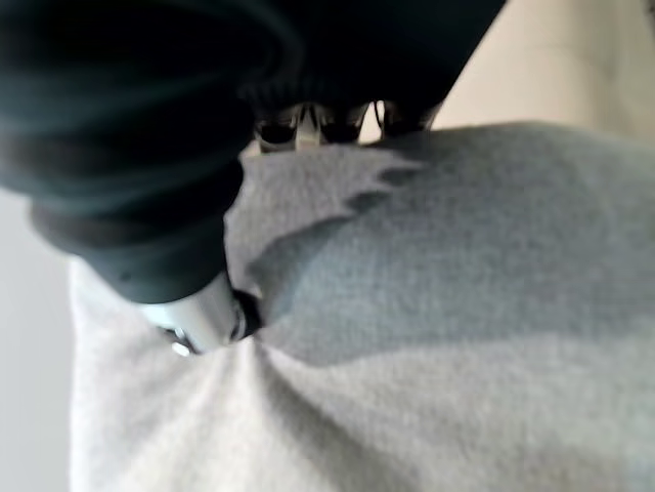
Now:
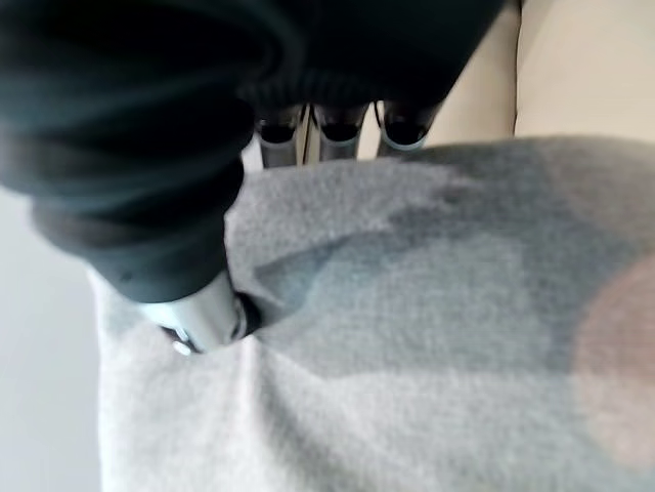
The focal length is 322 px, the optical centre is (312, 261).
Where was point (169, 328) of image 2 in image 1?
on the gripper
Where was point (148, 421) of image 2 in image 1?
[151, 387]
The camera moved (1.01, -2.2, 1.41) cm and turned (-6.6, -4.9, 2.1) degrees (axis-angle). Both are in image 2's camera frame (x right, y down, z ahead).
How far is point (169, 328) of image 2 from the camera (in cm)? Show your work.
In image 1: it moves with the camera, so can't triangulate
Depth by eye ≈ 8.4 cm
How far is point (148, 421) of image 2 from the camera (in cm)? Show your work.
In image 1: (151, 387)
Lens distortion: small
Corrected for the turn = (151, 387) rotated by (6.6, 4.9, -2.1) degrees = (193, 347)
Shift in y = 347 - 421 = -74 px
Pixels from centre = 347 - 261 = 86 px
Depth = (focal length · move down - pixels from centre · move ahead) / shift = (322 · (-2.2) - 86 · 1.41) / (-74) = (-708.4 - 121.26) / (-74) = -829.66 / (-74) = 11.2 cm
